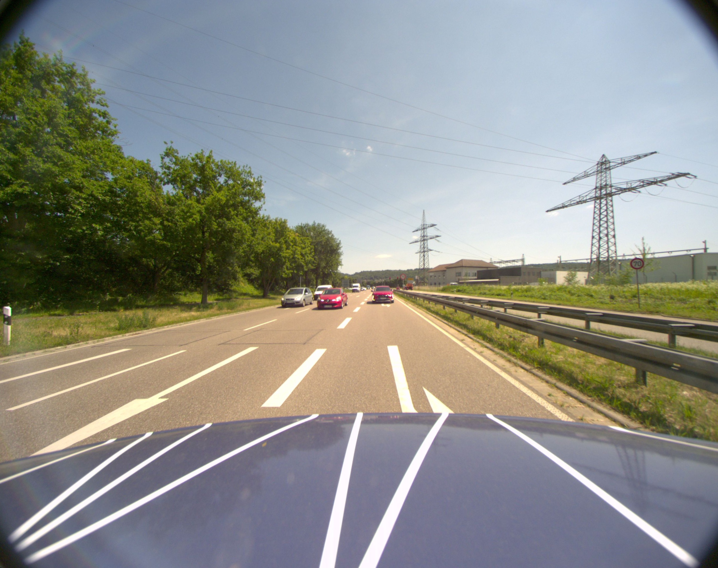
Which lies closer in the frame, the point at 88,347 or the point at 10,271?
the point at 88,347

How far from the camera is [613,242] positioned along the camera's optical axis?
43.4 m

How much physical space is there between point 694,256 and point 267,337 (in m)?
36.8

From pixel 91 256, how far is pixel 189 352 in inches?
976

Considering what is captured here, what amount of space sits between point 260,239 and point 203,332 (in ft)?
38.8

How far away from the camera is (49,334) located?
27.4 ft

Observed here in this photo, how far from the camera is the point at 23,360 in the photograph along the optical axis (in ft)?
21.2

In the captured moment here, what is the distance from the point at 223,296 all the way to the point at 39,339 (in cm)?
2546

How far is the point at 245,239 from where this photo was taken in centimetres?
1542

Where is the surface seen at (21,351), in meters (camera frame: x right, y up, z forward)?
(-9.07, -1.74, 6.74)

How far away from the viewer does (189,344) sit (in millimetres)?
7952

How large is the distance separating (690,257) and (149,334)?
41.0m

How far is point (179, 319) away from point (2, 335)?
17.5 feet

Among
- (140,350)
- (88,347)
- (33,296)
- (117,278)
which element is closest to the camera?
(140,350)

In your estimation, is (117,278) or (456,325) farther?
(117,278)

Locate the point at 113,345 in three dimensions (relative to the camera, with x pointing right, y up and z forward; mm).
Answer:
(-7893, -1887, 8057)

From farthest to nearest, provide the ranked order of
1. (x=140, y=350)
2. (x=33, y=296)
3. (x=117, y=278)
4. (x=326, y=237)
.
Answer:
(x=326, y=237) > (x=117, y=278) > (x=33, y=296) > (x=140, y=350)

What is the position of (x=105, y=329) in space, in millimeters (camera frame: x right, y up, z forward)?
(-10047, -1692, 9925)

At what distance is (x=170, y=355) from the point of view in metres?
6.69

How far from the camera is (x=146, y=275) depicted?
85.8ft

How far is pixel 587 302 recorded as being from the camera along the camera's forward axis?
2042cm

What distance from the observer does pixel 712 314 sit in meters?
12.5

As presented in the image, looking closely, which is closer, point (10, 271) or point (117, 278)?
point (10, 271)
